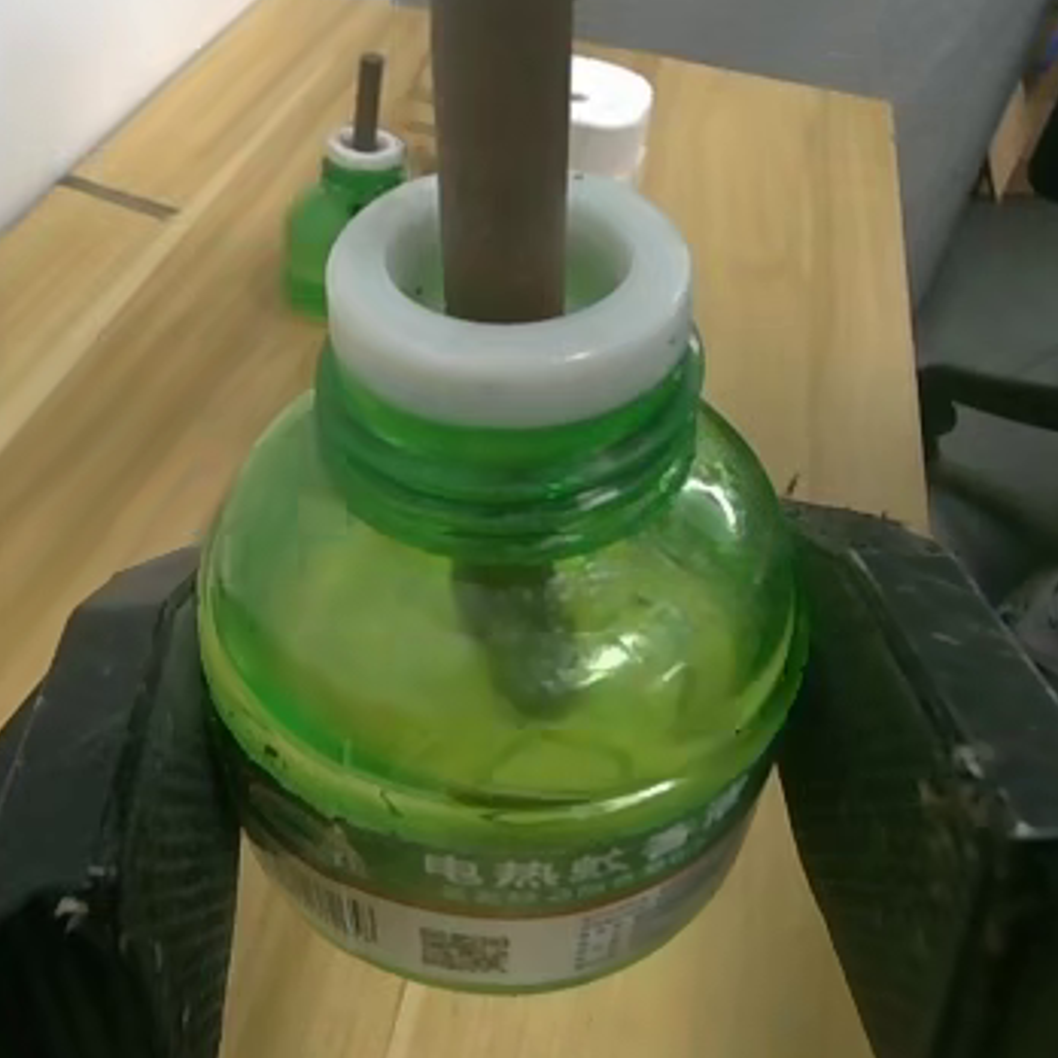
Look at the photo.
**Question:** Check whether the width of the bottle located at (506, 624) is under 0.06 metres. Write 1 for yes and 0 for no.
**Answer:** 1

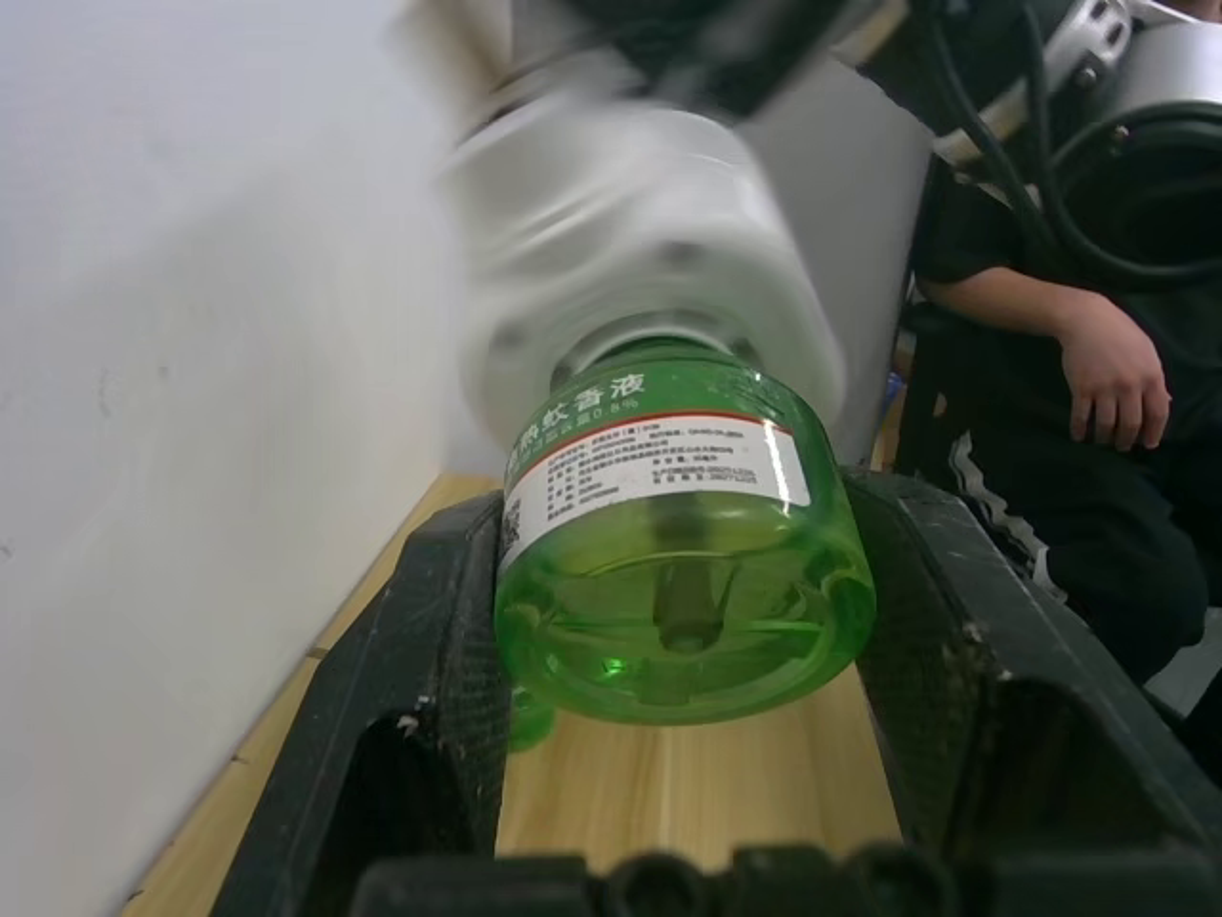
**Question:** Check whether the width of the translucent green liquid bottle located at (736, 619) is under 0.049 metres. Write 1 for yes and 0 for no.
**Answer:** 1

